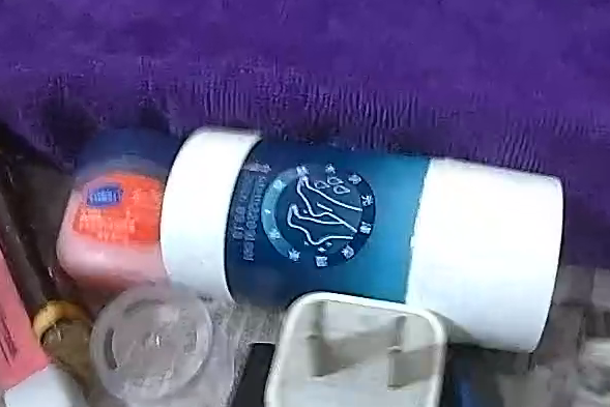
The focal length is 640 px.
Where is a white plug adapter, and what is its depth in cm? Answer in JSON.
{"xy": [357, 399], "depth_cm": 9.6}
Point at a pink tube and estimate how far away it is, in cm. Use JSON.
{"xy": [5, 311], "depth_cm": 12.6}
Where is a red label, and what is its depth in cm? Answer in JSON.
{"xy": [112, 228], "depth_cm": 12.9}
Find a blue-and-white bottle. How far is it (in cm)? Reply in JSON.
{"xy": [360, 230], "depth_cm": 11.1}
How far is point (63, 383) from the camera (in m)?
0.117
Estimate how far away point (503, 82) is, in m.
0.170
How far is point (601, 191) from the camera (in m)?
0.123
